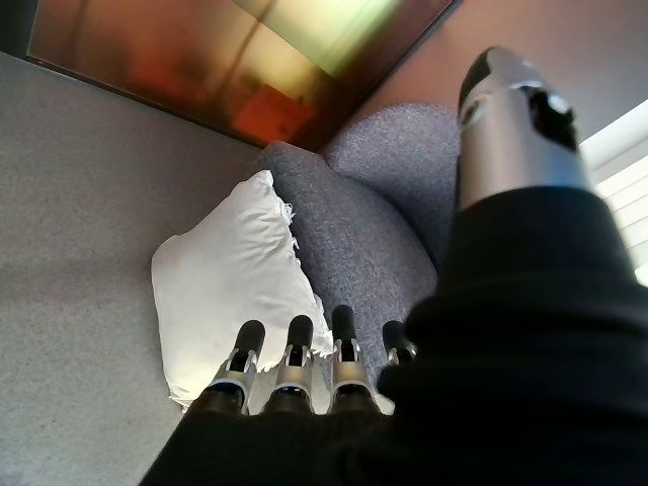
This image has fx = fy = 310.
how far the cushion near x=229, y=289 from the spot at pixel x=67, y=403 Roughly 0.303 m.
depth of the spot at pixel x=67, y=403 Approximately 0.498 m.
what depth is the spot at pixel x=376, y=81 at 1.324 m from the camera.
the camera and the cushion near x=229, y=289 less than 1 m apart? Yep
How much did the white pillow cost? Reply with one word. Unknown
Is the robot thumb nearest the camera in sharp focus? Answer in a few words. No, it's somewhat blurry.
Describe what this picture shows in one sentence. A robot hand with dark, metal-trimmed fingers reaches over a white pillow with frayed edges that rests on the floor against a grey upholstered seat.
